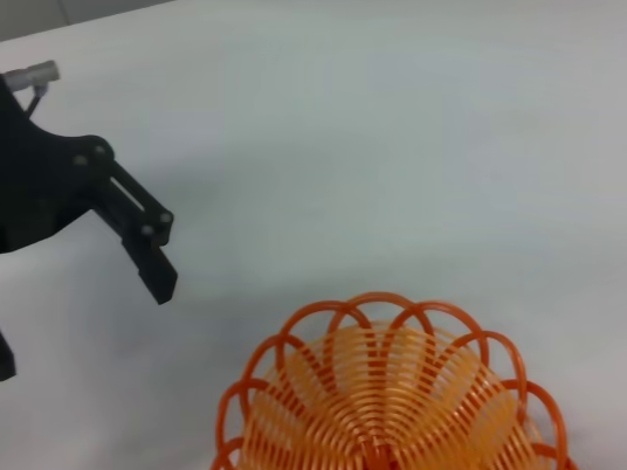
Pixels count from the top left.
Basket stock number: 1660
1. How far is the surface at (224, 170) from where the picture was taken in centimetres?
47 centimeters
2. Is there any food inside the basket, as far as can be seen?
No, no food can be seen in the basket.
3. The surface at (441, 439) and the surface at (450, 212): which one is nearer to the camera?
the surface at (441, 439)
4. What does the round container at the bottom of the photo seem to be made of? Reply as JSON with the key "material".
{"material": "woven wicker or plastic strands"}
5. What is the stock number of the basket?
The basket's stock number is 1660.
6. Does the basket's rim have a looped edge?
Yes, it has loops.
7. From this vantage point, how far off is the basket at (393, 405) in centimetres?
30 centimeters
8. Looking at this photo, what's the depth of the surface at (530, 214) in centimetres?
39 centimeters
